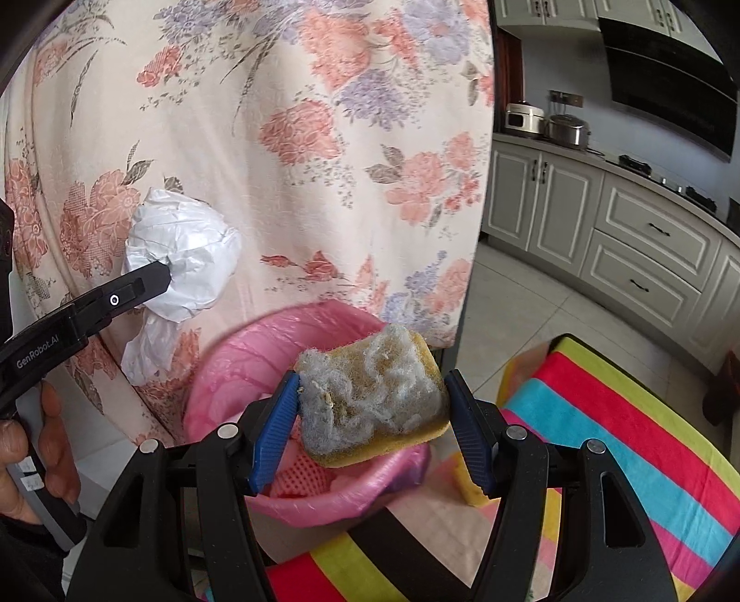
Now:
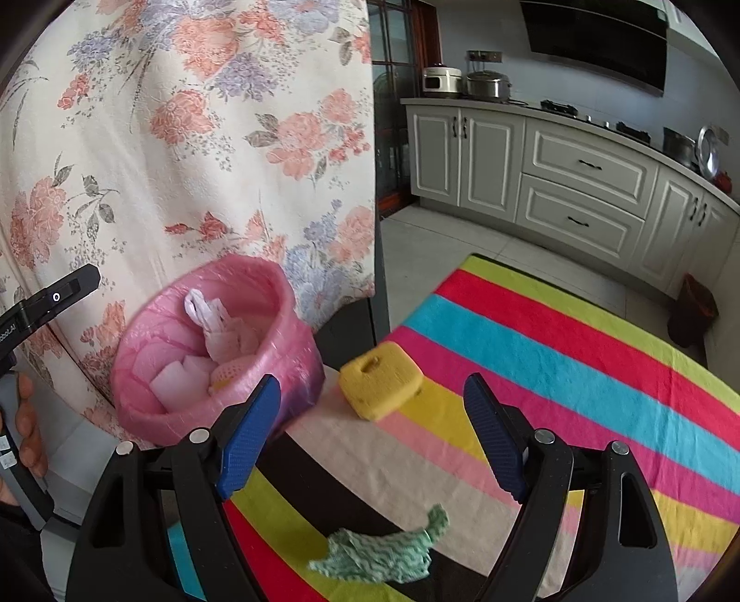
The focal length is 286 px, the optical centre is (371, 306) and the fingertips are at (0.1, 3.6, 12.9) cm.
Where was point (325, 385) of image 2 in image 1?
[430, 464]
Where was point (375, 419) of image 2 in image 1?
[479, 506]
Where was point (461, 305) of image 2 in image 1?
[558, 393]
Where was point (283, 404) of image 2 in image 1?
[385, 477]
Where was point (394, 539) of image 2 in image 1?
out of view
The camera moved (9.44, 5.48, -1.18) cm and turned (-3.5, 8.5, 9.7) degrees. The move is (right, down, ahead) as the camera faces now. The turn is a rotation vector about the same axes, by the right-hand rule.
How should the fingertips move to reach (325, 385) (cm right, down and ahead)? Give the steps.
Match in image 1: (430, 464)
Lens distortion: too large to triangulate
Depth by eye ≈ 28.6 cm
Right of the camera ≈ -4.8 cm
Down from the camera ≈ 8.2 cm
Offset = (right, down, depth) − fingertips = (-4.8, 8.2, 28.6) − (0.1, 3.6, 12.9) = (-4.9, 4.6, 15.7) cm
Is that point where the fingertips would close? no
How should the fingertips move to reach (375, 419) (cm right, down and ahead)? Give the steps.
Match in image 1: (479, 506)
Lens distortion: too large to triangulate
Depth by eye ≈ 23.9 cm
Right of the camera ≈ 0.4 cm
Down from the camera ≈ 10.0 cm
Offset = (right, down, depth) − fingertips = (0.4, 10.0, 23.9) − (0.1, 3.6, 12.9) = (0.3, 6.4, 11.0) cm
Is that point where the fingertips would close? no
